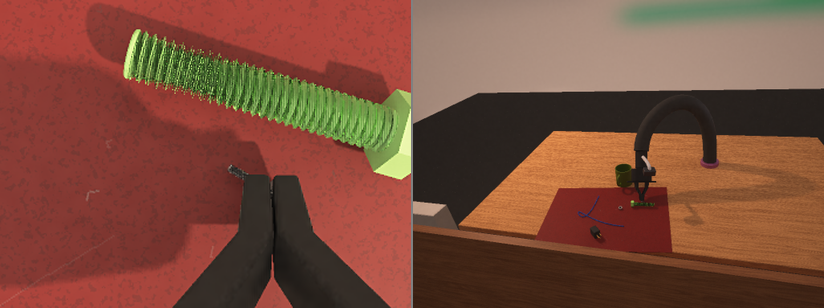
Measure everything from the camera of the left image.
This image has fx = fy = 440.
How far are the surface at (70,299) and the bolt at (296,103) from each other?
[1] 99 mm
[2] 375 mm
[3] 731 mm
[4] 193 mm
[1]
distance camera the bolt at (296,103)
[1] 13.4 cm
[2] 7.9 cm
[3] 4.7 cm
[1]
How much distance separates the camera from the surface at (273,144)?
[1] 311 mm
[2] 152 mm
[2]
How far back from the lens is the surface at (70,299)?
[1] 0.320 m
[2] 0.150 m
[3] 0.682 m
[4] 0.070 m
[2]
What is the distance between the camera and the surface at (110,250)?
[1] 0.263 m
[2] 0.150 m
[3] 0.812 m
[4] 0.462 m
[2]
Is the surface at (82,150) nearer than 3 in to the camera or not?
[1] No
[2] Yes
[1]
